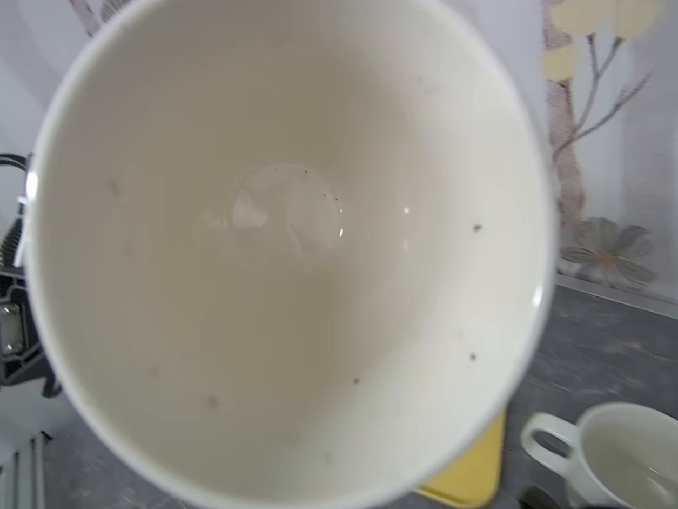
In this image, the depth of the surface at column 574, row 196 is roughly 516mm.
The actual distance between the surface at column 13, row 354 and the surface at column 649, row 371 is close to 571mm.
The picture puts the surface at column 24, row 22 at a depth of 500mm.
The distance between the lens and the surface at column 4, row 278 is 208mm.
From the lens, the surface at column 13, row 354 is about 202mm away.
